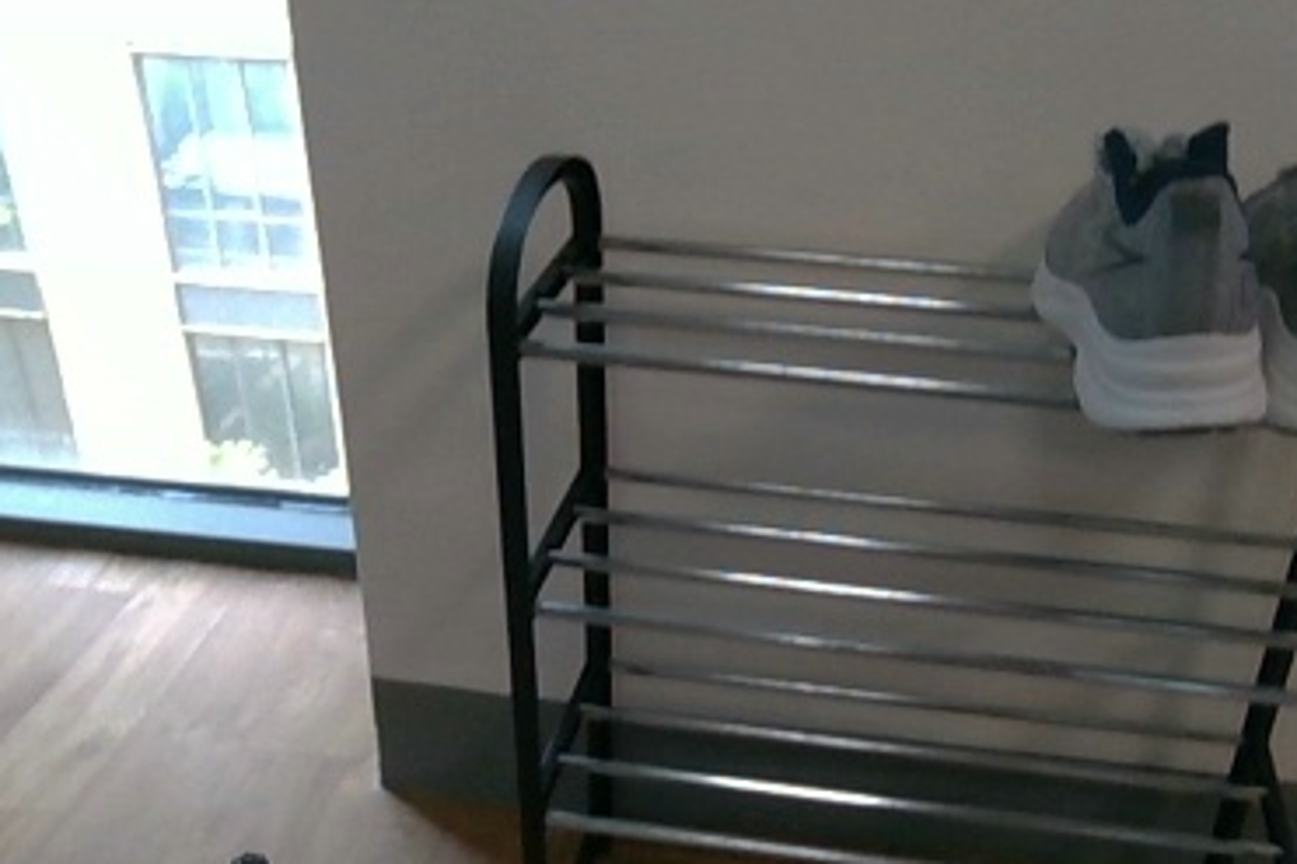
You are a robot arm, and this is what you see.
**Question:** Can I get the width of the matching grey knit sneaker at pixel (x=1144, y=281)? Use cm. Round it.
**Answer:** 10

